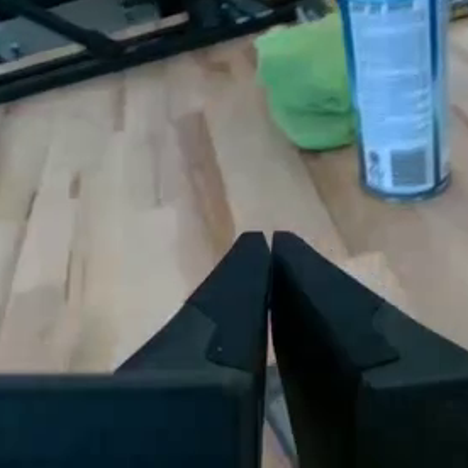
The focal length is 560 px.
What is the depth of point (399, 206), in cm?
40.3
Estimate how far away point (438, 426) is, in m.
0.043
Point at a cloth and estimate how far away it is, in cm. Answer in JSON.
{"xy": [299, 51], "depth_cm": 47.4}
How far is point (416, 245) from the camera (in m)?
0.365
